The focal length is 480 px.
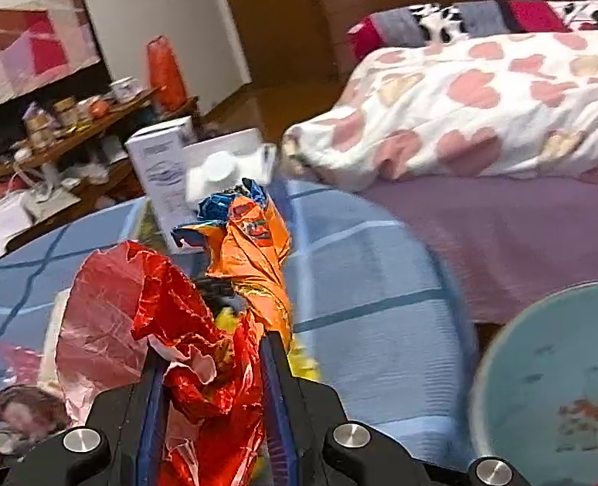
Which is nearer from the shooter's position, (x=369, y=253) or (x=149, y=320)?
(x=149, y=320)

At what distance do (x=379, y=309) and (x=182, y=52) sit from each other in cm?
326.0

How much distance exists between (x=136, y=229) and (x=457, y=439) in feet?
1.428

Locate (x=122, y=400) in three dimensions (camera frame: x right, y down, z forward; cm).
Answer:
(-3.5, 3.2, 8.8)

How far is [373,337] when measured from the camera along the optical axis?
0.301 meters

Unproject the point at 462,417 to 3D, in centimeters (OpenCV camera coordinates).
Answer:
(9.5, 9.6, 24.5)

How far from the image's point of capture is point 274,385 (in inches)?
3.88

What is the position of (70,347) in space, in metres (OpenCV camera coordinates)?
(-0.060, 0.029, 0.115)

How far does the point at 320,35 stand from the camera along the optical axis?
3687 millimetres

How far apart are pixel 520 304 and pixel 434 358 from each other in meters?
0.672

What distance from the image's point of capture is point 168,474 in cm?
10.2

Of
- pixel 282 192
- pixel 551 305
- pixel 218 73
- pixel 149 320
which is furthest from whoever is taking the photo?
pixel 218 73

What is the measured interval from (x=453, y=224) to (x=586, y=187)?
0.256 m

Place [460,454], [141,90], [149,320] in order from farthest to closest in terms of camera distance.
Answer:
1. [141,90]
2. [460,454]
3. [149,320]

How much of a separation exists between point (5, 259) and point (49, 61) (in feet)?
5.082

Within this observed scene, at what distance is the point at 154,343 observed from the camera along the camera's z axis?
0.104 meters

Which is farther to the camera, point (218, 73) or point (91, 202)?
point (218, 73)

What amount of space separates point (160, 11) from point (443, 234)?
2829 millimetres

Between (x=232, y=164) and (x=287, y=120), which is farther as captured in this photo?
(x=287, y=120)

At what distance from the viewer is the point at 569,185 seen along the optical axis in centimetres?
72.1

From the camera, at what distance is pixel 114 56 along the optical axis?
2.411 m

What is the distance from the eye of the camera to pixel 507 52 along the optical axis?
108.4 cm

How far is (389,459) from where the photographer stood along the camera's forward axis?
0.247ft
